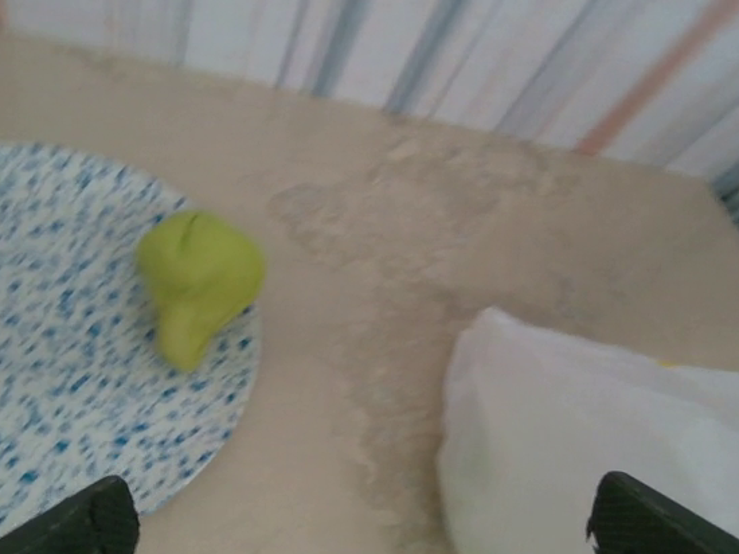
The width of the green pear is 6.7cm.
From the lens, the speckled plate is about 28.8cm away.
Along the camera's viewing axis, the green pear is 27.7cm out.
